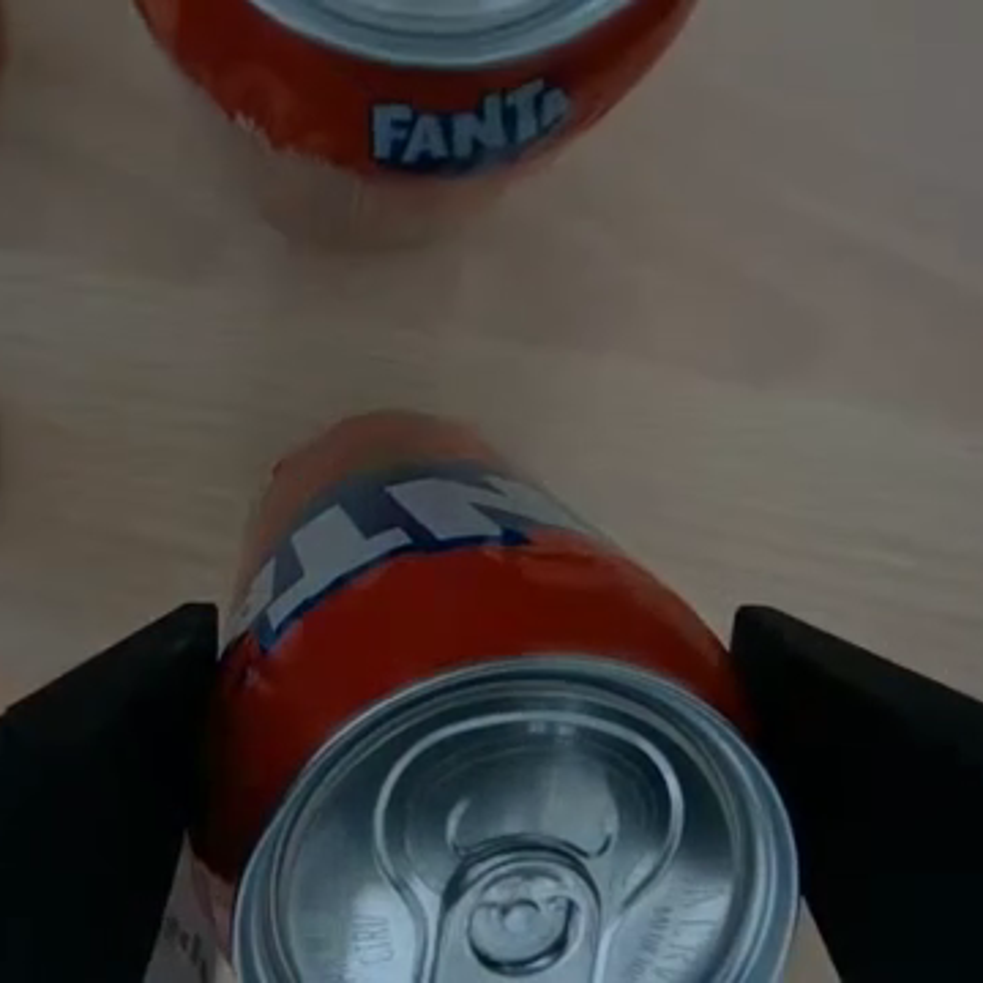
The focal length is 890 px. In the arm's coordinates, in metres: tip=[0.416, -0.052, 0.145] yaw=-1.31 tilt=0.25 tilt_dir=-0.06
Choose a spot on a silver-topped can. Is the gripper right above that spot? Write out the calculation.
Silver-topped can: pixel (533, 831)
Where the gripper would land: (477, 654)
Error right in the image ~ 0.001 m
Error up in the image ~ -0.009 m
Image right, in the arm's axes = (cos(yaw), sin(yaw)) = (cos(-1.31), sin(-1.31)) = (0.258, -0.966)
Image up, in the arm's axes = (-sin(yaw), cos(yaw)) = (0.966, 0.258)
Move = error right * image right + error up * image up = 0.001 * (0.258, -0.966) + (-0.009) * (0.966, 0.258) = (-0.008, -0.003) m
New position = tip + move = (0.416, -0.052) + (-0.008, -0.003) = (0.408, -0.055) m
Distance to move = sqrt((-0.008)**2 + (-0.003)**2) = 0.009 m
Lined up (within 0.02 m)? 0.009 < 0.02, so yes
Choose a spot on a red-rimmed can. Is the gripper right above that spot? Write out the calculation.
Red-rimmed can: pixel (479, 705)
Where the gripper would land: (477, 654)
Error right in the image ~ -0.005 m
Error up in the image ~ 0.004 m
Image right, in the arm's axes = (cos(yaw), sin(yaw)) = (cos(-1.31), sin(-1.31)) = (0.258, -0.966)
Image up, in the arm's axes = (-sin(yaw), cos(yaw)) = (0.966, 0.258)
Move = error right * image right + error up * image up = -0.005 * (0.258, -0.966) + 0.004 * (0.966, 0.258) = (0.003, 0.006) m
New position = tip + move = (0.416, -0.052) + (0.003, 0.006) = (0.419, -0.046) m
Distance to move = sqrt(0.003**2 + 0.006**2) = 0.007 m
Lined up (within 0.02 m)? 0.007 < 0.02, so yes
